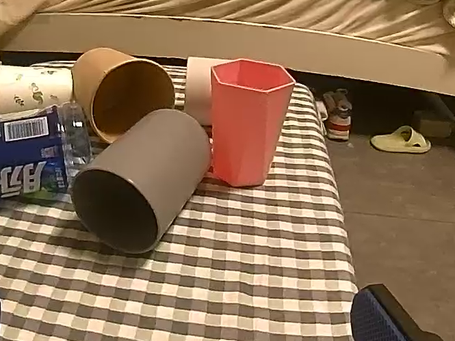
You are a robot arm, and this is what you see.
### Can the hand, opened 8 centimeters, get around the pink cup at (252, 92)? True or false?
true

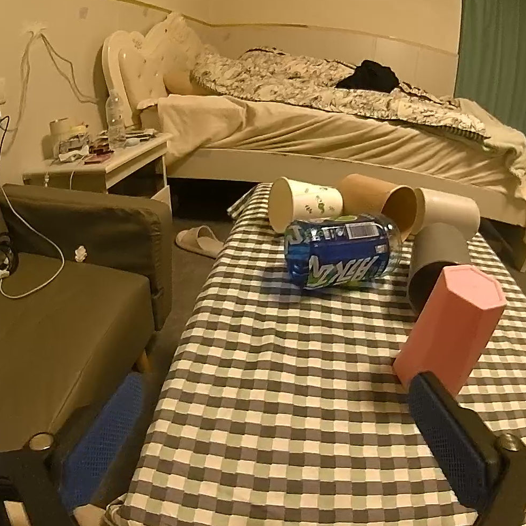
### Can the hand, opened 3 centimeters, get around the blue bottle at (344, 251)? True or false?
false

